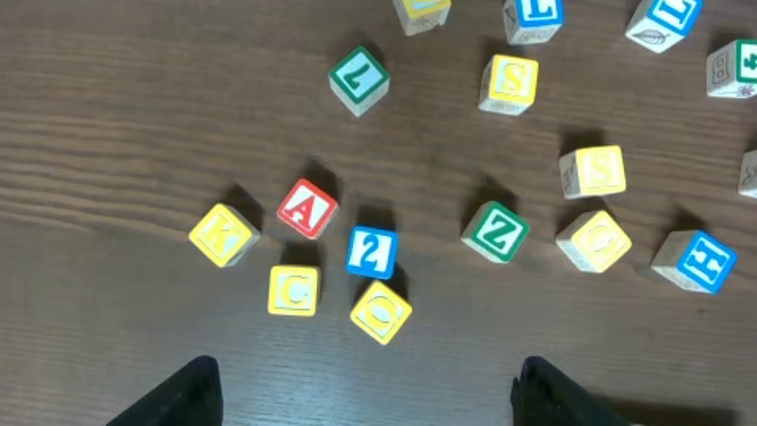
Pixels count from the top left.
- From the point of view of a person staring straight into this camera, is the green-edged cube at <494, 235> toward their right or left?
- Left
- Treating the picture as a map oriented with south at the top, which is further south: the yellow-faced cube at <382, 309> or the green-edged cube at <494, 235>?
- The green-edged cube
